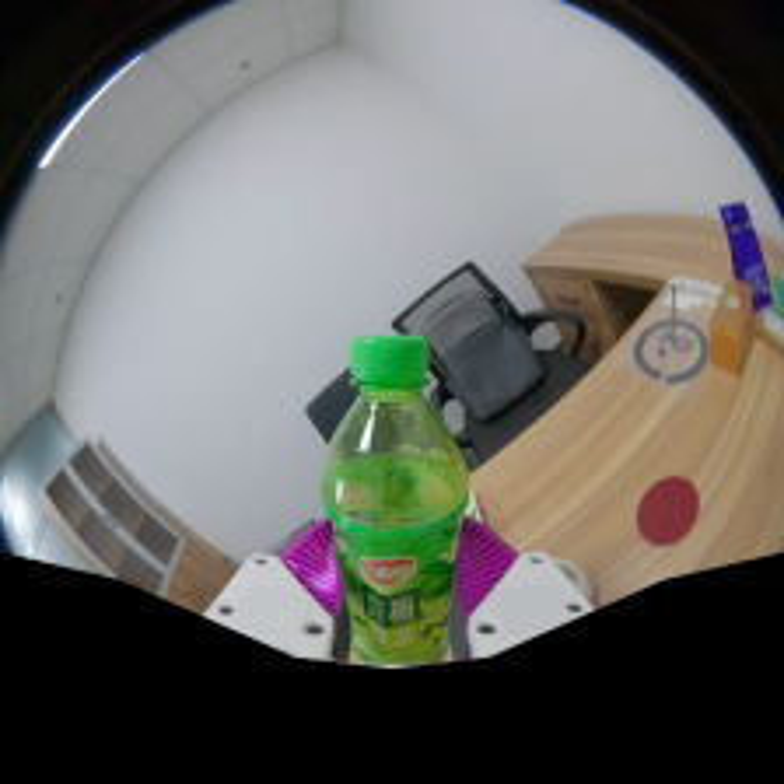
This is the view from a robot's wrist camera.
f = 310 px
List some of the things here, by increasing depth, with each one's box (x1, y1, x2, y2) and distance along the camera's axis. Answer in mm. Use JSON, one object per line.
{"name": "wooden cabinet", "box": [525, 262, 654, 364], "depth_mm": 770}
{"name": "black office chair", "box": [392, 262, 588, 462], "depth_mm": 1004}
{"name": "black office chair", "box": [304, 371, 357, 441], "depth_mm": 1323}

